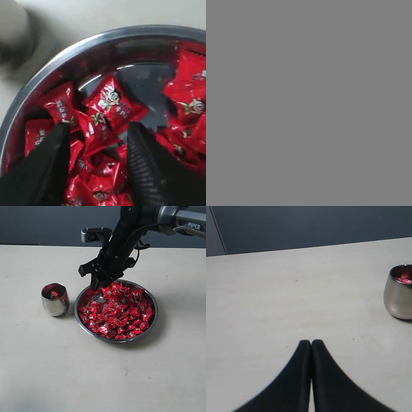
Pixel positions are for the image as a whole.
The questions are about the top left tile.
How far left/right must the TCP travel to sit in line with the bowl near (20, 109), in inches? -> That's 2.2 in to the left.
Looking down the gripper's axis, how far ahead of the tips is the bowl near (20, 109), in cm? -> Around 5.8 cm to go.
